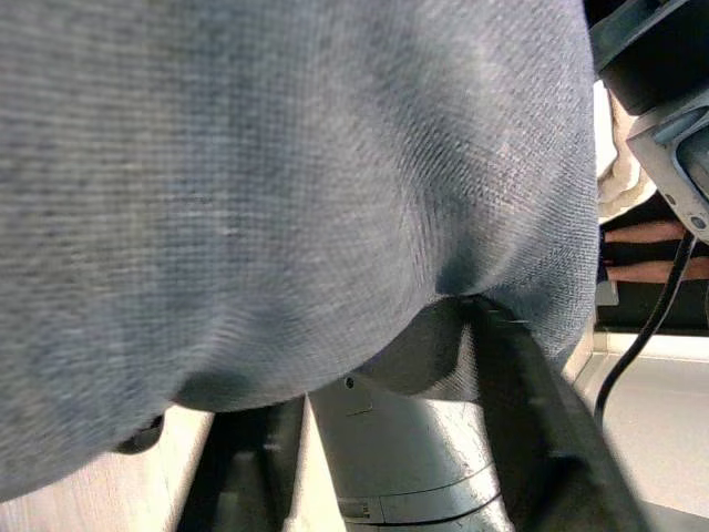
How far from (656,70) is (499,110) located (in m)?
0.103

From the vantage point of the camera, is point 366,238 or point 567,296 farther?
point 567,296

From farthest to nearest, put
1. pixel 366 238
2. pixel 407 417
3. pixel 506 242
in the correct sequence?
pixel 407 417
pixel 506 242
pixel 366 238

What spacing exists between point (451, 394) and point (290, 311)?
0.066m

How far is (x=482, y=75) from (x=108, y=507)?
0.665 meters

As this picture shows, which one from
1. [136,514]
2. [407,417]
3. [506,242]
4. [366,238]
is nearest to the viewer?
[366,238]

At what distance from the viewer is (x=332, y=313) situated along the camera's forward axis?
64 millimetres

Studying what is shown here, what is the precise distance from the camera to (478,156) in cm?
6.6

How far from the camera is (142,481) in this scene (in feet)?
1.893

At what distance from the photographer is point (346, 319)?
0.065 meters

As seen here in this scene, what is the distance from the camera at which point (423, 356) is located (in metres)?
0.108

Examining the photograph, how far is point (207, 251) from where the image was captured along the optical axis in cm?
5.3

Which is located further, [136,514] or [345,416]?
[136,514]

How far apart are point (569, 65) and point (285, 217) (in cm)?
5.8

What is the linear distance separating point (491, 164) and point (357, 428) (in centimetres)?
14.6

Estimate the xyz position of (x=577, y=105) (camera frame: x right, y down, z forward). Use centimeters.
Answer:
(4.2, -2.9, 8.6)

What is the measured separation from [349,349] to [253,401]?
0.053ft

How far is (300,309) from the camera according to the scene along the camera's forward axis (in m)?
0.063

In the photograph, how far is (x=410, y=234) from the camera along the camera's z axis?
0.220ft

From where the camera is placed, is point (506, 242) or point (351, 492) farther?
point (351, 492)

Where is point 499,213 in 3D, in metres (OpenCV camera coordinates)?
(0.026, -0.008, 0.081)

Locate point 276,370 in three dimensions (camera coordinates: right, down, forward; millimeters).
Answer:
(-12, 16, 64)

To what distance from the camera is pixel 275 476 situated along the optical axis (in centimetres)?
6.9
